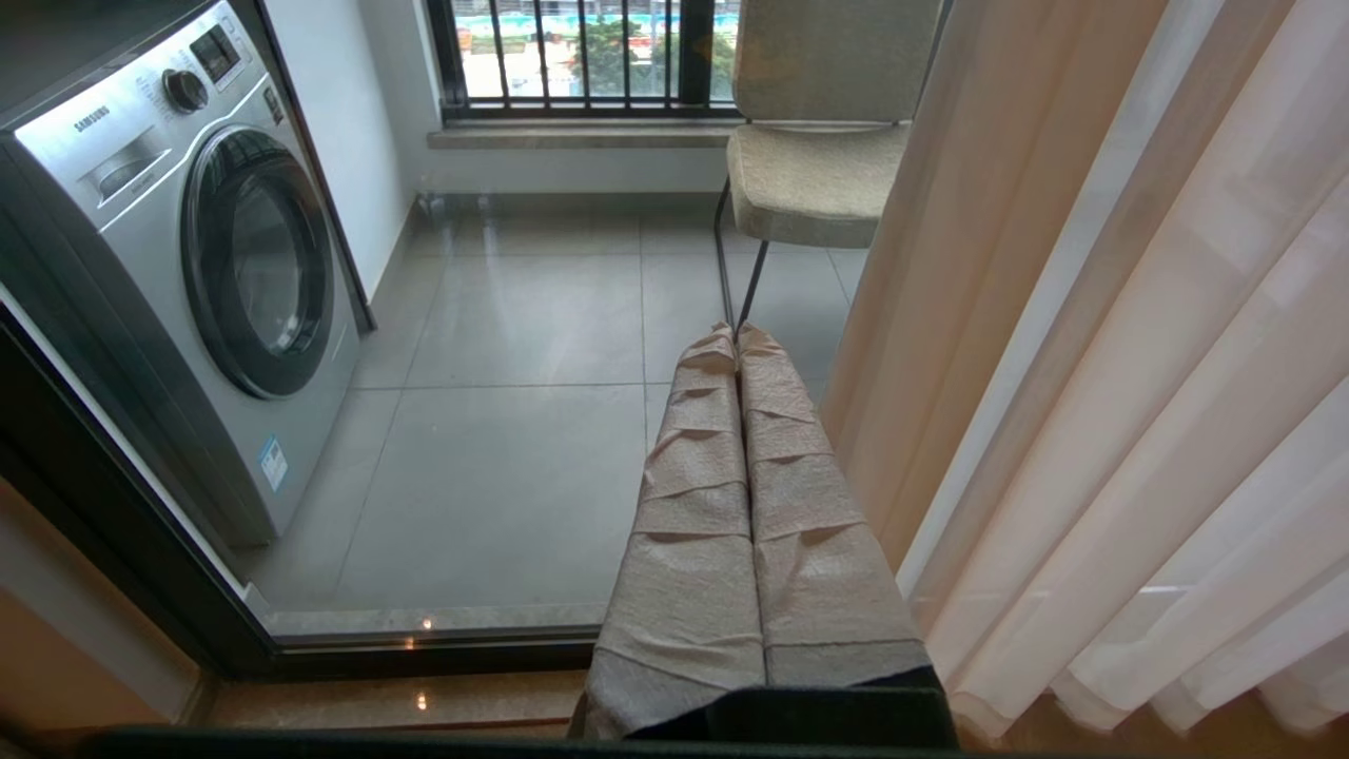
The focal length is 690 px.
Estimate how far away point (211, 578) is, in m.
0.90
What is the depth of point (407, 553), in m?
1.29
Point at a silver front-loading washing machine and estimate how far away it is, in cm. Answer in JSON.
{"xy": [175, 277], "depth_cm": 94.1}
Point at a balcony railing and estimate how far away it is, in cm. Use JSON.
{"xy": [545, 59], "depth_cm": 187.6}
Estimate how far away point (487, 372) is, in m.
1.62
